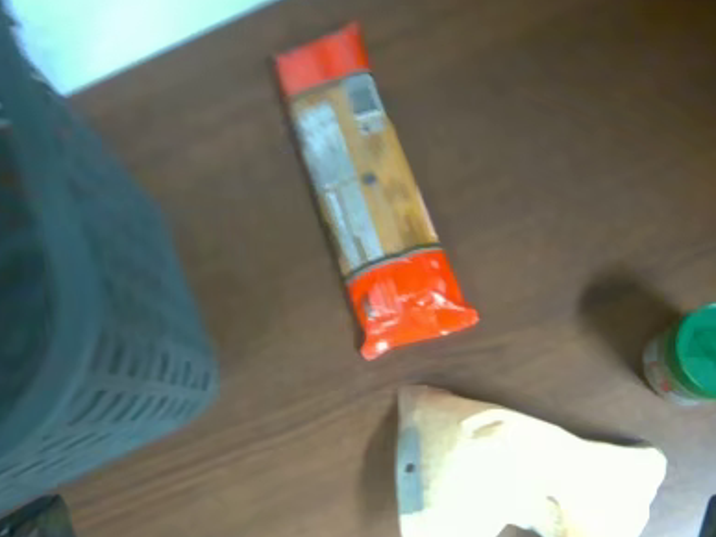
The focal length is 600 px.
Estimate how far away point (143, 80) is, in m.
0.612
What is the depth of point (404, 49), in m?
0.588
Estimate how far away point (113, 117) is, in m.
0.605
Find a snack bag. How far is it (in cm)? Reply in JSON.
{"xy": [411, 308], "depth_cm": 50.0}
